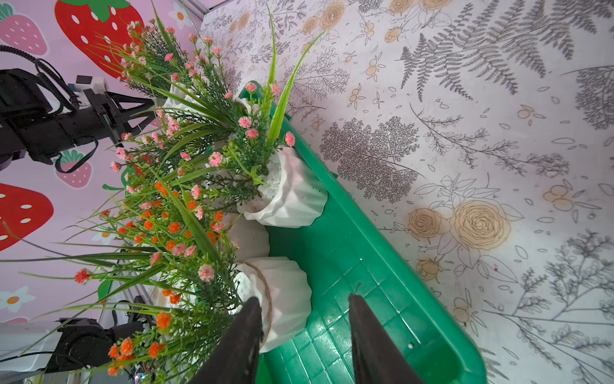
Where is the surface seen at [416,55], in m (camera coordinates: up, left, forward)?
(0.139, -0.127, 0.241)

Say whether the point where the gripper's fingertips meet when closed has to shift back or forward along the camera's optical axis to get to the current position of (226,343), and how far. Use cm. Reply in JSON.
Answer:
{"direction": "back", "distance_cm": 2.7}

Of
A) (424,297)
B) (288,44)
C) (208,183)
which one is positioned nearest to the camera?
(424,297)

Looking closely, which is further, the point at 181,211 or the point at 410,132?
the point at 410,132

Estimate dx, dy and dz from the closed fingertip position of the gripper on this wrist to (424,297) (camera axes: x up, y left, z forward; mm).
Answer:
(-18, -81, 50)

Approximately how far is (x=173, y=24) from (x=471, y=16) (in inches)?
29.50

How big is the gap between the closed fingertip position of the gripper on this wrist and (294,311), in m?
0.151

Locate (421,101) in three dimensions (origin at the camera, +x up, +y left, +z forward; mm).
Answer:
(86, -126, 229)

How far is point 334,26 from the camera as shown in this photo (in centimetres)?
32.2

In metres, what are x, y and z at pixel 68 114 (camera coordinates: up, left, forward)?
(0.110, 0.373, 0.341)

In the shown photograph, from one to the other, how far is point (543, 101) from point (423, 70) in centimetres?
10.3

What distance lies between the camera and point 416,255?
206 millimetres

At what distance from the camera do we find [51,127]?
32.7cm

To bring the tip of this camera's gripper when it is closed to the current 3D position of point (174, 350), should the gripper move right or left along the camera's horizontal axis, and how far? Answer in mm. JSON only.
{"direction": "left", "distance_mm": 95}

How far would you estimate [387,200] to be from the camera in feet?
0.759

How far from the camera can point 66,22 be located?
1.592ft

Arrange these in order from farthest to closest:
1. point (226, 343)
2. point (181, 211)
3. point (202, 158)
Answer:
1. point (202, 158)
2. point (181, 211)
3. point (226, 343)

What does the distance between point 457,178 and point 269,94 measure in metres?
0.182

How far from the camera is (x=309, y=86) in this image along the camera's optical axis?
32.9cm

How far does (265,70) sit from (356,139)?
0.244 metres

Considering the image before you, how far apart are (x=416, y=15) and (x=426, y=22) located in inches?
0.66

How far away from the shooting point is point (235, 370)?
0.211 ft

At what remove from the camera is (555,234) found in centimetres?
15.7

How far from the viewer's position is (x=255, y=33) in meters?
0.449

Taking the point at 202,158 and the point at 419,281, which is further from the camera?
the point at 202,158

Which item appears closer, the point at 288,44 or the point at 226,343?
the point at 226,343

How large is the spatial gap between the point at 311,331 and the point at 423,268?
145mm
